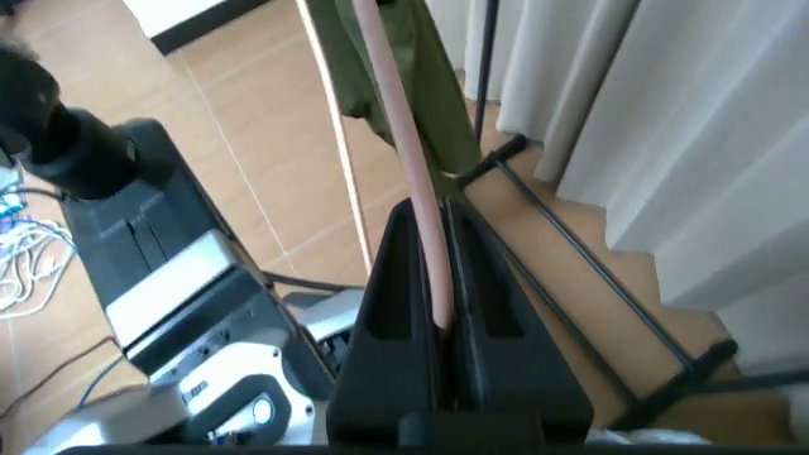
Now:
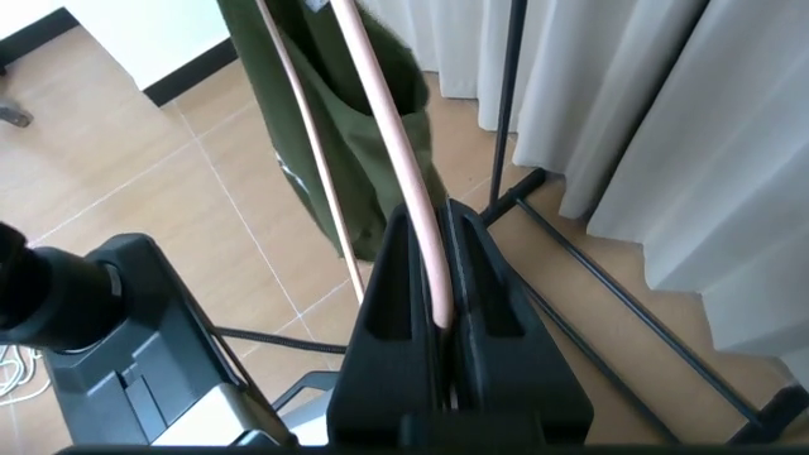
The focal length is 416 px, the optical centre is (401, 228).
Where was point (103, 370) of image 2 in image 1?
[114, 218]
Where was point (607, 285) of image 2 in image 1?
[571, 242]
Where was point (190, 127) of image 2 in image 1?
[194, 76]
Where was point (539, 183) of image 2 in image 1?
[519, 149]
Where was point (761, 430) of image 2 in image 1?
[694, 373]
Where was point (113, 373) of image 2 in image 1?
[123, 221]
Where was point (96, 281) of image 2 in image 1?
[115, 142]
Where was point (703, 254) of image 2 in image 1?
[656, 213]
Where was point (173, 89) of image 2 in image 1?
[181, 38]
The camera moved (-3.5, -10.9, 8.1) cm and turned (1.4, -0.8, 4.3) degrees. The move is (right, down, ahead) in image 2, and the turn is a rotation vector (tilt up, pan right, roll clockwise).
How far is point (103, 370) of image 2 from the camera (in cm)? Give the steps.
Same point in image 1: (114, 218)
Lens distortion: small
Corrected for the turn = (114, 218) rotated by (-1.4, 0.8, -4.3) degrees = (123, 249)
Shift in y = 249 − 370 = -121 px
Pixels from centre = 249 − 228 = 21 px
Depth = (focal length × move down − pixels from centre × move ahead) ÷ shift = (416 × (-10.9) − 21 × 8.1) ÷ (-121) = (-4534.4 − 170.1) ÷ (-121) = -4704.5 ÷ (-121) = 38.9 cm
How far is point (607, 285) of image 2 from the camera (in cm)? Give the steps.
Same point in image 1: (571, 242)
Lens distortion: small
Corrected for the turn = (571, 242) rotated by (-1.4, 0.8, -4.3) degrees = (579, 239)
Shift in y = 239 − 285 = -46 px
Pixels from centre = 239 − 228 = 11 px
Depth = (focal length × move down − pixels from centre × move ahead) ÷ shift = (416 × (-10.9) − 11 × 8.1) ÷ (-46) = (-4534.4 − 89.1) ÷ (-46) = -4623.5 ÷ (-46) = 100.5 cm
